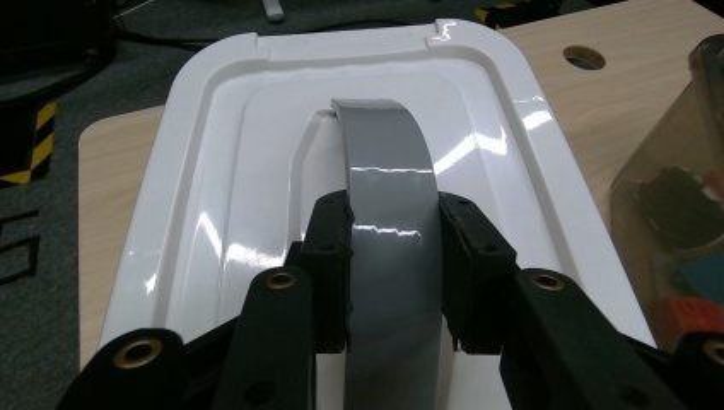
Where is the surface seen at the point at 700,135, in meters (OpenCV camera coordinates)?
(0.199, -0.041, 0.216)

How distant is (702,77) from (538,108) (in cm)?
13.7

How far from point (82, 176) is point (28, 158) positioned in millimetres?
1069

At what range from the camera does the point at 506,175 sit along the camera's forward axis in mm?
156

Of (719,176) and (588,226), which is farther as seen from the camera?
(719,176)

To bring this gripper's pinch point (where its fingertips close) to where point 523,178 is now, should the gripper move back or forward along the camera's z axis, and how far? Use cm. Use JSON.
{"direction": "forward", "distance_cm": 4.0}

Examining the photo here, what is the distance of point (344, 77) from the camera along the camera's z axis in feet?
0.597

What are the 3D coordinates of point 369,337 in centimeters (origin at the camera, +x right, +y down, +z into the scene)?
(0.2, 3.0, 8.5)

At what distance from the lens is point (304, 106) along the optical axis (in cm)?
17.5

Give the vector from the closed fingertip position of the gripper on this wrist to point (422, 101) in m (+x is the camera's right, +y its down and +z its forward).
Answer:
(0.018, -0.056, 0.059)

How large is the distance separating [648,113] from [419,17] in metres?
1.432

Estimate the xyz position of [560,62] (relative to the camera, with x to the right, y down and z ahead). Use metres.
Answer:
(0.236, -0.170, 0.437)

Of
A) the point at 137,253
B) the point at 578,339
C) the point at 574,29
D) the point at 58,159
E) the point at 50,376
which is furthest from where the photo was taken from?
the point at 58,159

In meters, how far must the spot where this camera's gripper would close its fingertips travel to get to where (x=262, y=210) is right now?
0.063

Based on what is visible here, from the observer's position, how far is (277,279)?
0.232ft

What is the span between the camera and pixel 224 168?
162 mm

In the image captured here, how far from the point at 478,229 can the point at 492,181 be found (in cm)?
7.9

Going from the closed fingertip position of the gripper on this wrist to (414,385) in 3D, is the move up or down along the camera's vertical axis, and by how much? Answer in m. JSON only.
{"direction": "down", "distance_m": 0.036}

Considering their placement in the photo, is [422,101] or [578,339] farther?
[422,101]

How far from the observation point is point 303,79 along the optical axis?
183 millimetres

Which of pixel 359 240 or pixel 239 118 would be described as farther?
pixel 239 118

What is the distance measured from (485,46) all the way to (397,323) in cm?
15.4

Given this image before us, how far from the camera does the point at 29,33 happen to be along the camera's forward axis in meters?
1.204

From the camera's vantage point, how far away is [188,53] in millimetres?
1409

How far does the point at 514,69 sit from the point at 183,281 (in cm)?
17.0

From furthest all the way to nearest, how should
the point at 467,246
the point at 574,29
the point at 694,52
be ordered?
1. the point at 574,29
2. the point at 694,52
3. the point at 467,246

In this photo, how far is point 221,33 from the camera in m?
1.492
